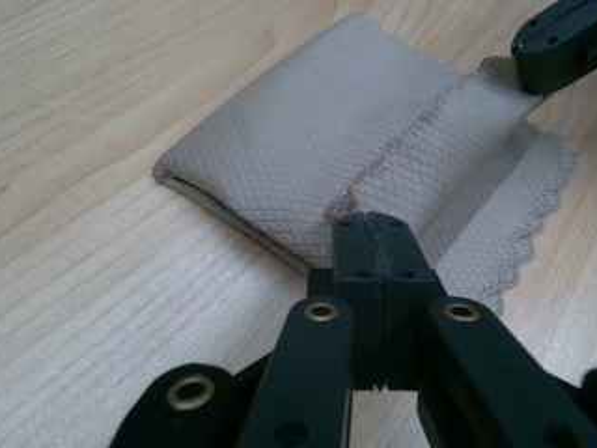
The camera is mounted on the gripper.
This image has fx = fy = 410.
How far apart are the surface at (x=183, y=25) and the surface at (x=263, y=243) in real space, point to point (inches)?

Roughly 5.1 inches.

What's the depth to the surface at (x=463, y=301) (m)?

0.071 meters.

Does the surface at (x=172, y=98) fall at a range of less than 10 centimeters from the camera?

No.

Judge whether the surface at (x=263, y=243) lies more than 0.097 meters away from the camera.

Yes.

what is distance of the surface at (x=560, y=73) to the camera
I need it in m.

Close to 0.133 meters.

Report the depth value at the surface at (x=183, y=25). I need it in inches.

The depth is 7.9 inches.

